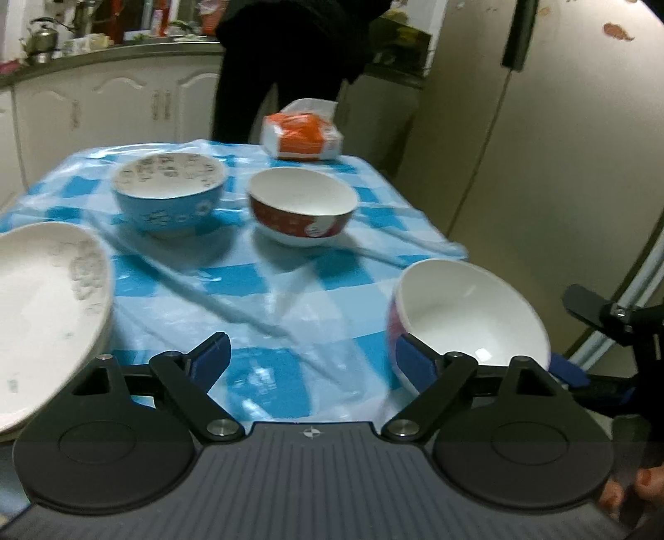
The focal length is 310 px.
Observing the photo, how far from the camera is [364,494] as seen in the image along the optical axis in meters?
0.04

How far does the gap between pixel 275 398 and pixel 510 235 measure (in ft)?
2.21

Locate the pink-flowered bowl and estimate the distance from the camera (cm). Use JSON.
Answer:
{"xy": [469, 320], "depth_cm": 22.0}

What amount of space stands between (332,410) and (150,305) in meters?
0.14

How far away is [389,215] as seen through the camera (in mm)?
387

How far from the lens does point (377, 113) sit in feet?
3.99

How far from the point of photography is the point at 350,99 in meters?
1.14

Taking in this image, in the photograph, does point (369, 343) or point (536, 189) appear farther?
point (536, 189)

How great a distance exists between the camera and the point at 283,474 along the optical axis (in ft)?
0.15

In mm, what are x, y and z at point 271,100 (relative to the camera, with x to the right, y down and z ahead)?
(-153, -544, 878)

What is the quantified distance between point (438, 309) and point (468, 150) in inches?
27.49

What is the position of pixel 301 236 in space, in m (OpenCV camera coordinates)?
(-0.016, -0.029, 0.261)

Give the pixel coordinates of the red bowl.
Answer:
(302, 207)

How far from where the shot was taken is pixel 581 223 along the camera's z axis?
1.420ft

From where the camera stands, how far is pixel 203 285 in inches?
8.79

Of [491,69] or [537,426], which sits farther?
[491,69]

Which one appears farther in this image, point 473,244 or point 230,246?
point 473,244

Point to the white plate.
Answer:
[42, 308]

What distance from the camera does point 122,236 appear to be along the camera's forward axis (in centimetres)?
24.0

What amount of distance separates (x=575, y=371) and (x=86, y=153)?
2.140ft
